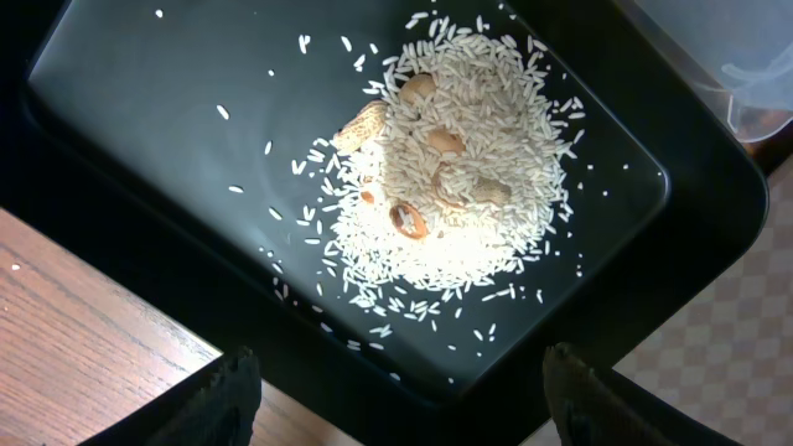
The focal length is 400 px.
What distance lies between the black tray seen at (108, 103) and the tips of the gripper? No need to be exact.
Answer:
167 mm
